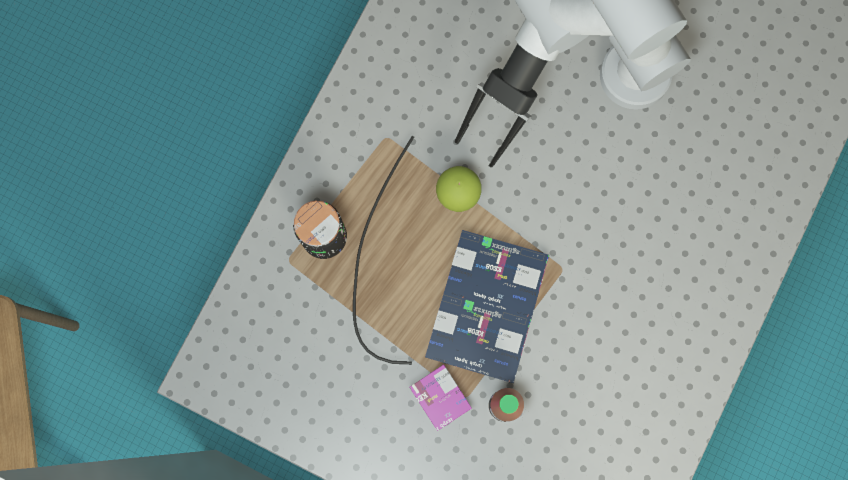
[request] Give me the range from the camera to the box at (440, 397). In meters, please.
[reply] 1.87 m
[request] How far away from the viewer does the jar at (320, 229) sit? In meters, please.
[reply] 1.82 m
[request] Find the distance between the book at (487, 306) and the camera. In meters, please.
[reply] 1.92 m
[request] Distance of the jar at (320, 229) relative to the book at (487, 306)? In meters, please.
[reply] 0.33 m
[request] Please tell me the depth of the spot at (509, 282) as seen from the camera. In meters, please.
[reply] 1.92 m
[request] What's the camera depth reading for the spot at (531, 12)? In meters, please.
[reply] 1.72 m
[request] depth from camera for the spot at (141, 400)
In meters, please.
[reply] 2.80 m
